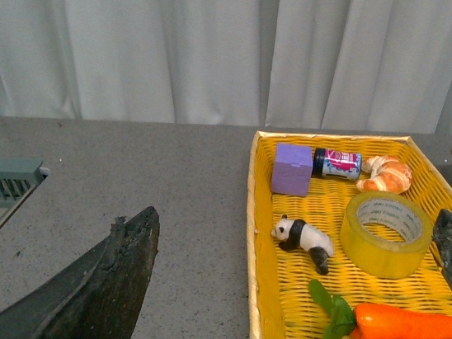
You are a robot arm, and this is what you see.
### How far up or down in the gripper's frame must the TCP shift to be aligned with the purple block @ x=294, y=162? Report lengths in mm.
You'd move 186 mm down.

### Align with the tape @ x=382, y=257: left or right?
Pretty sure it's right.

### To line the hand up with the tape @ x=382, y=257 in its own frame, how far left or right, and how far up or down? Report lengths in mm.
In the tool frame, pointing the fingers straight at the tape @ x=382, y=257 calls for a shift of 132 mm right and 232 mm down.

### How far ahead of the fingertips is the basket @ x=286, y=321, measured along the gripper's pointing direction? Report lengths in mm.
That'd be 138 mm.

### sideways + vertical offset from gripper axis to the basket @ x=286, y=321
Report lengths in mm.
The gripper should go 15 mm right and 258 mm down.

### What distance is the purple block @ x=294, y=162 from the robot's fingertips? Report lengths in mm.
Looks like 399 mm.

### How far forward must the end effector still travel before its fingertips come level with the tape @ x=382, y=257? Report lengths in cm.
Something like 20.2 cm.

